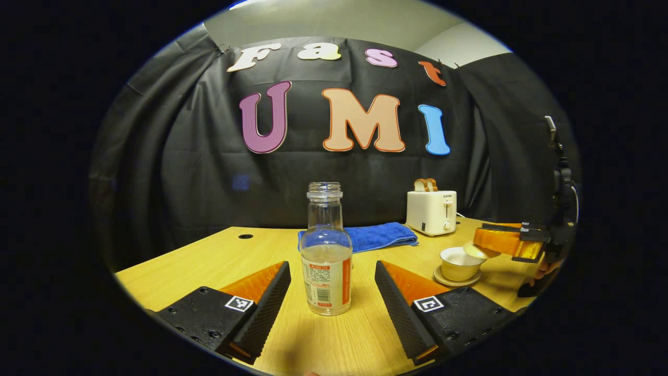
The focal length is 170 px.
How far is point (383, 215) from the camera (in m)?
0.684
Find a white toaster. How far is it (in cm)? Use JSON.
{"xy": [432, 205], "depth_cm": 52.3}
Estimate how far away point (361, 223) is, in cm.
67.7
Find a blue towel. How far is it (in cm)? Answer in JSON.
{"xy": [386, 235], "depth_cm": 49.2}
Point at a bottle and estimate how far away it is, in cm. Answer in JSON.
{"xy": [325, 244], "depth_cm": 17.0}
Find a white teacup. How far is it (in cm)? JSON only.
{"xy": [460, 265], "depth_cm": 17.7}
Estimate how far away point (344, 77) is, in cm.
60.2
